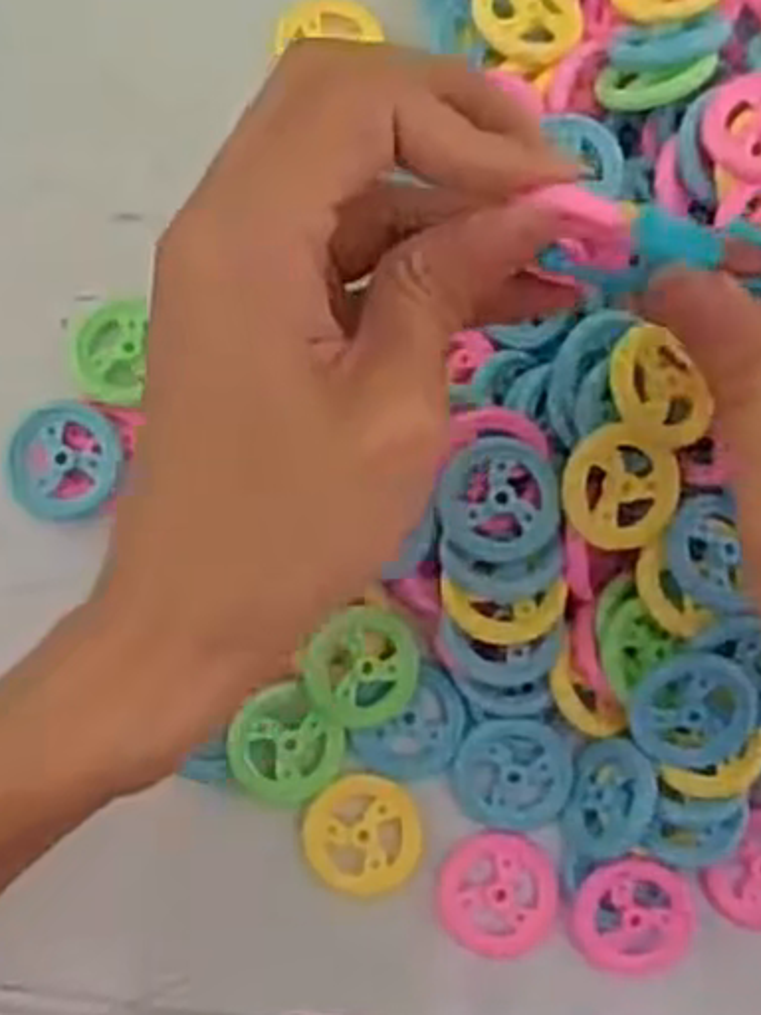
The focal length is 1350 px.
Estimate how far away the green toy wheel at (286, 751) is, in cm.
33.7
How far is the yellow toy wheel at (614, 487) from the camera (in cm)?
32.0
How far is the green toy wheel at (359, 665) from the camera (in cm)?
33.7
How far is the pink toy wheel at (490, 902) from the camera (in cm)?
33.9
